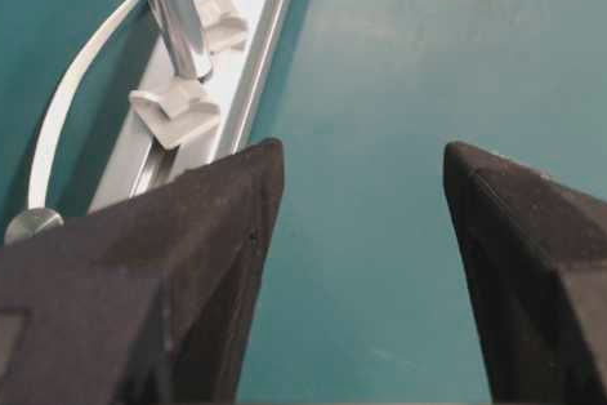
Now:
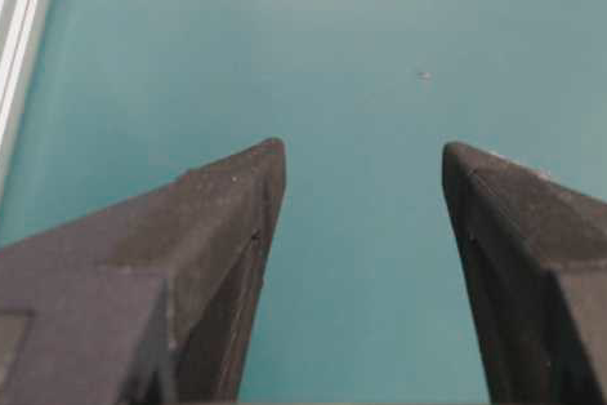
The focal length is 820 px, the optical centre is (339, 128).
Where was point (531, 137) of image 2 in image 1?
out of view
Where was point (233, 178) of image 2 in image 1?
on the gripper
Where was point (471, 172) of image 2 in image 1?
on the gripper
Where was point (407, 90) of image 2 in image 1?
hidden
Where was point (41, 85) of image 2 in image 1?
hidden
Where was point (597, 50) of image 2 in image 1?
out of view
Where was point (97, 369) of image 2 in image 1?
on the gripper
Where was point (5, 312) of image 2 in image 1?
on the gripper
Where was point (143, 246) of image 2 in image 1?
on the gripper
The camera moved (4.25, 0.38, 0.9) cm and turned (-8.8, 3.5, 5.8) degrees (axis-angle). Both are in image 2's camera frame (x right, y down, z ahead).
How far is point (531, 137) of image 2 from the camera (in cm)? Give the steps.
In image 1: out of view, so can't triangulate
Estimated depth ~ 23.7 cm
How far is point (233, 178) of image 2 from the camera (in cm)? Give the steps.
In image 1: it moves with the camera, so can't triangulate
Estimated depth ~ 11.7 cm
